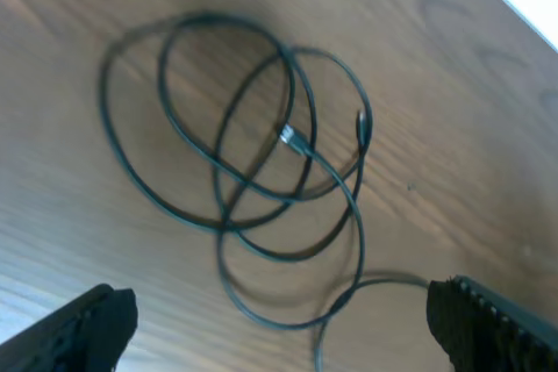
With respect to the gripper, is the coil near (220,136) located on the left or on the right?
left

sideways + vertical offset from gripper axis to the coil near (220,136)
48 mm to the left, then 39 mm down

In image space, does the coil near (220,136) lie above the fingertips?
yes

